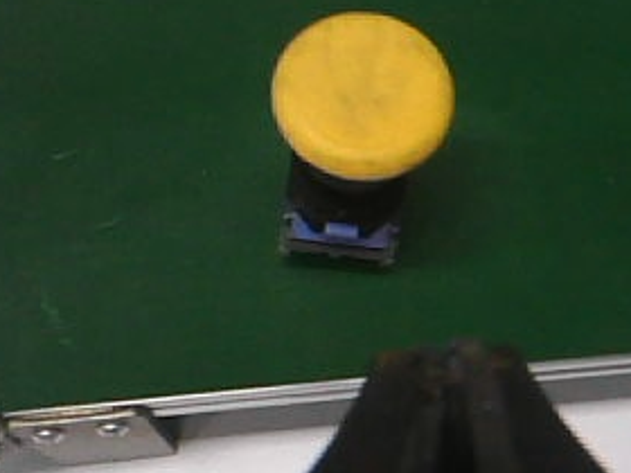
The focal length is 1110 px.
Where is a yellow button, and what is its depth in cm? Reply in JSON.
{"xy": [363, 97], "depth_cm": 23.3}
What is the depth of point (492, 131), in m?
0.313
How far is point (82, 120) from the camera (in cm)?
30.4
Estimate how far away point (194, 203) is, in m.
0.297
